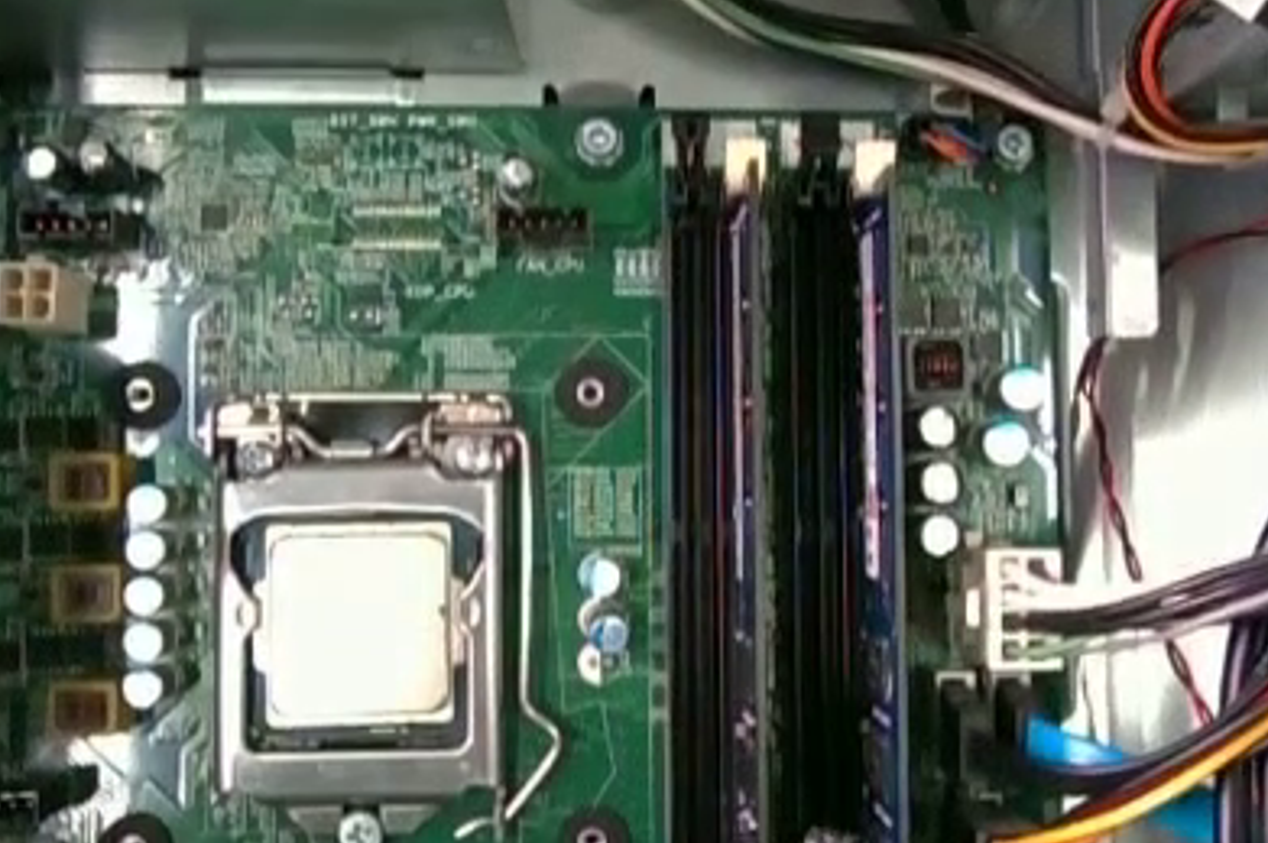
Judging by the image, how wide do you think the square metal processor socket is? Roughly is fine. 3cm.
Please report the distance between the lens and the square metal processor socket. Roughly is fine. 21cm.
